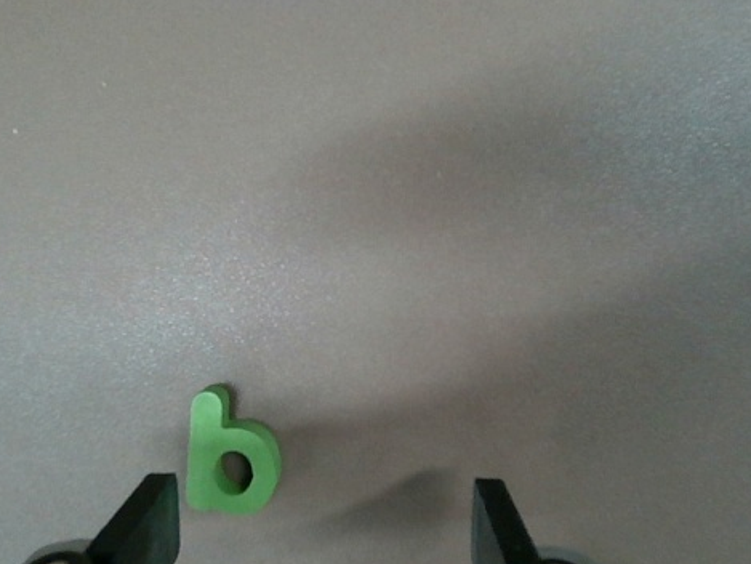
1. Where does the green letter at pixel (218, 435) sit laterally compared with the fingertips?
Left: 28 mm
